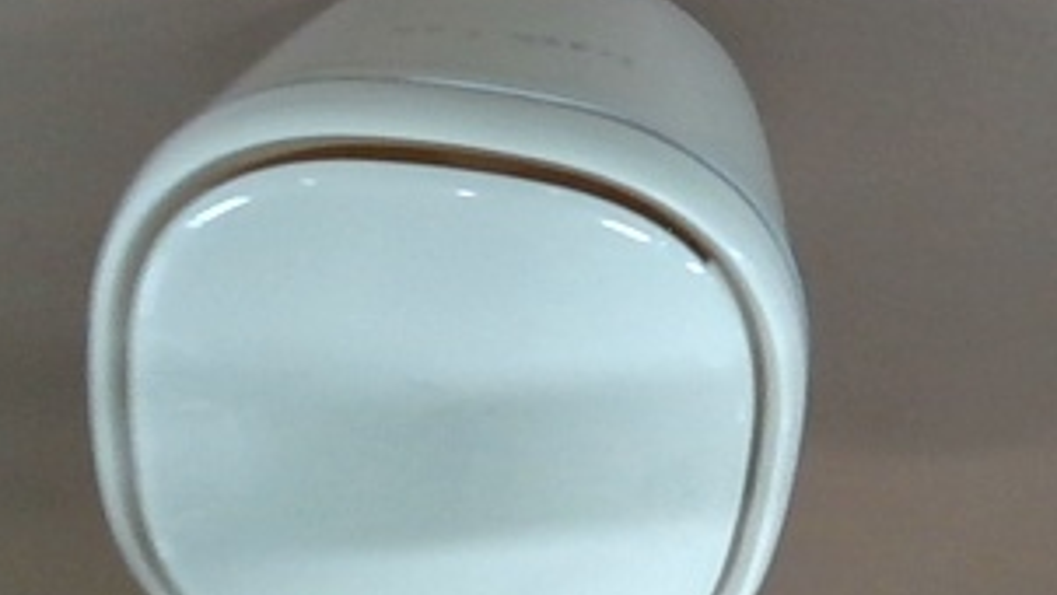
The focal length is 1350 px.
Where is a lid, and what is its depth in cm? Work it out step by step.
Location: (432, 442)
Endpoints: (120, 373), (747, 486)
Size in the image = √((747 − 120)² + (486 − 373)²) = 637 px
Actual size ≈ 11.7 cm
Distance = focal length × actual size / size in the image = 1350 × 11.7 / 637 = 24.8 cm
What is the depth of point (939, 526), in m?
0.414
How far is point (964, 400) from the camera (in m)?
0.394
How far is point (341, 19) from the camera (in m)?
0.298
